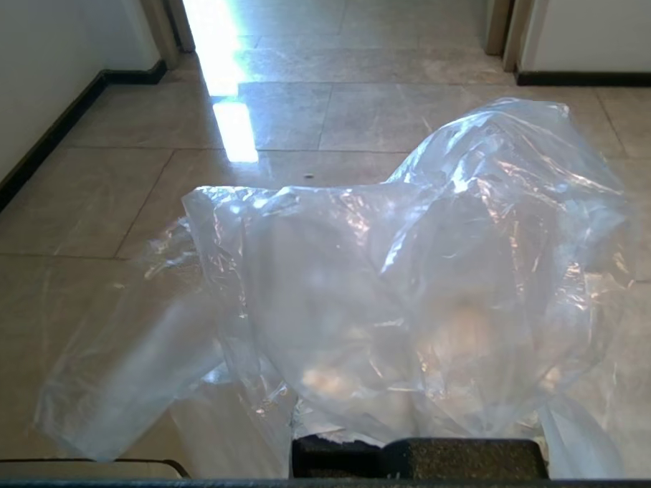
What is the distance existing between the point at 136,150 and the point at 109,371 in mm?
708

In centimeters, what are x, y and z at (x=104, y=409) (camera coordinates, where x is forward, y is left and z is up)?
(81.3, 37.9, -28.5)

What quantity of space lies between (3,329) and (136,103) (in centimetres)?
84.9

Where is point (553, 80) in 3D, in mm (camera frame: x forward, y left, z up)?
(1405, -710, 509)

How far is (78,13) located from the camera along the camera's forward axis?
4.791 feet

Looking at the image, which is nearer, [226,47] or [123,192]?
[123,192]

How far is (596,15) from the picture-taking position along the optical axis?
1261 mm

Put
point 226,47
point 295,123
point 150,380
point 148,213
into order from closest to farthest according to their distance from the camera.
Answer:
1. point 150,380
2. point 148,213
3. point 295,123
4. point 226,47

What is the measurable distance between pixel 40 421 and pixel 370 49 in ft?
4.846

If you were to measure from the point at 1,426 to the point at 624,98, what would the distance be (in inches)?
67.59

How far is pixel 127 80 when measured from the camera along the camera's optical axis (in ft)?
5.287

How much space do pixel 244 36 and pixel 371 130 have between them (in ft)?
2.714

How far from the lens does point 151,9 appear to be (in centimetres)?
152.3

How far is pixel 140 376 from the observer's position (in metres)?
0.847

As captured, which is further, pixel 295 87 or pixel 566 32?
pixel 295 87

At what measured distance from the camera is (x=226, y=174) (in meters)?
1.237

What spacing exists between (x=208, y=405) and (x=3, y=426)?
349mm

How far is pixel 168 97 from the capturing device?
1.536 m

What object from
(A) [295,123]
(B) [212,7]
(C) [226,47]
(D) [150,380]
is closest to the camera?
(D) [150,380]

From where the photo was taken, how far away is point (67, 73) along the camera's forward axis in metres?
1.427

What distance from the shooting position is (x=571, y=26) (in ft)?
4.238

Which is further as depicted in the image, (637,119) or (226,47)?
(226,47)

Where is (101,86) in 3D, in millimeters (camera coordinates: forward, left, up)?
(1580, 743, 524)
